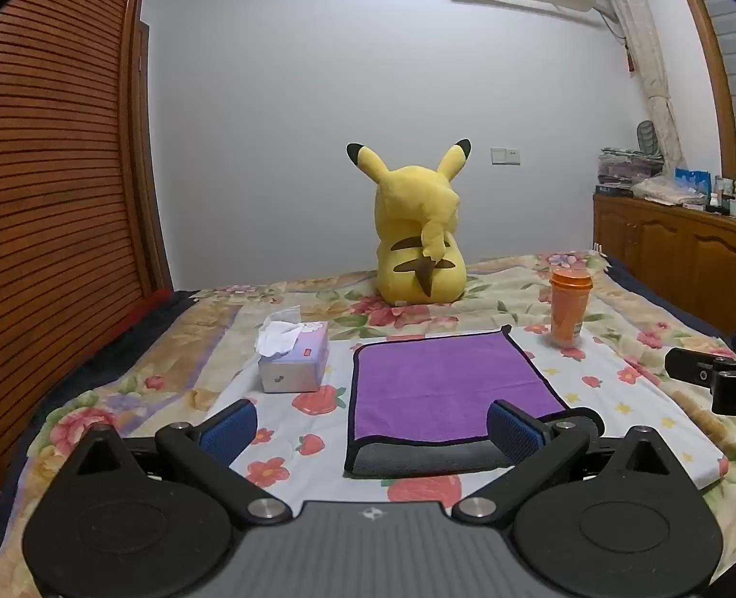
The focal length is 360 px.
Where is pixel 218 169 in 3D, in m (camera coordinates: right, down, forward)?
(-0.802, -0.702, 1.714)

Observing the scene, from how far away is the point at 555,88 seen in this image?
5.186ft

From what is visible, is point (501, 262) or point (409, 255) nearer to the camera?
point (409, 255)

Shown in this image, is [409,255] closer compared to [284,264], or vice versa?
[409,255]

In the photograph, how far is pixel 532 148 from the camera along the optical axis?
1.706 m

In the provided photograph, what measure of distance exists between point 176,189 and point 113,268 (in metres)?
1.206

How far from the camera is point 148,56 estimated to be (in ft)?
4.765

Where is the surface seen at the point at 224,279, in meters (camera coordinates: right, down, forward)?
(-0.811, -0.118, 1.909)

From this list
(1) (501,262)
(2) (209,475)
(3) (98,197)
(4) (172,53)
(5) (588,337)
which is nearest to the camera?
(2) (209,475)

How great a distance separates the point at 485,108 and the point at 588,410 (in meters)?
1.783

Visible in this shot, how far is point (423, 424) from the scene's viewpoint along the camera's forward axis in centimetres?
42.3

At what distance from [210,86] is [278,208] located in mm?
828

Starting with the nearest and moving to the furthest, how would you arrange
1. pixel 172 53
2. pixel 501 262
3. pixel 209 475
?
pixel 209 475
pixel 501 262
pixel 172 53

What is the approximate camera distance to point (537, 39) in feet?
4.894

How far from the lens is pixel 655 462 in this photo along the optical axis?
0.206 ft

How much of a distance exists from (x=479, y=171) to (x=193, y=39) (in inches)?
71.31

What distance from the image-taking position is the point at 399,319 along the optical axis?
2.671 feet

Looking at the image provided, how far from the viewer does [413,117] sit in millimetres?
1668

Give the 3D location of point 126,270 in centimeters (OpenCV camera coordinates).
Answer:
(-65.4, -8.7, 80.7)

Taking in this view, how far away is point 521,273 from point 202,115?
175.4cm

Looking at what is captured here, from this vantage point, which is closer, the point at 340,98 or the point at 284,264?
the point at 340,98

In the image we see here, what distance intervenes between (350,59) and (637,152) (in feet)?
5.279

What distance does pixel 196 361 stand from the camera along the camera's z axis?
0.649m
